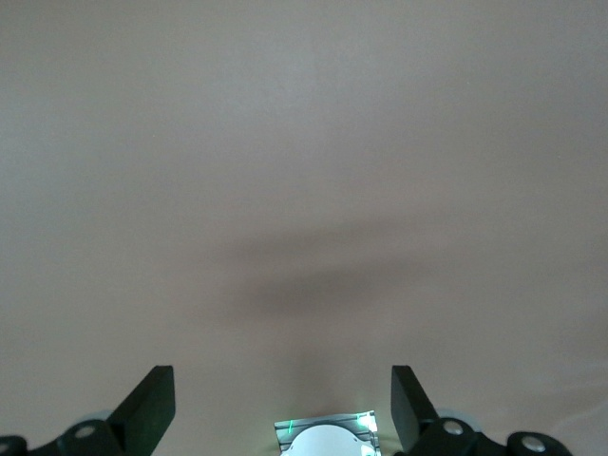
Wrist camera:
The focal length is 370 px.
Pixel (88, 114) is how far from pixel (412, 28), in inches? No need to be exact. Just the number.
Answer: 20
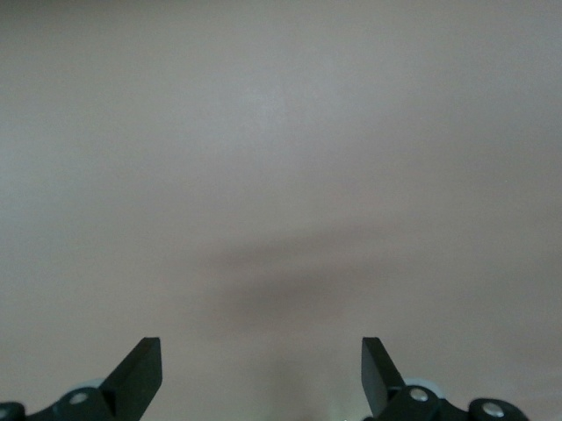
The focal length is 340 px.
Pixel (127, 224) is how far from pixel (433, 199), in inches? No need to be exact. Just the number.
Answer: 22
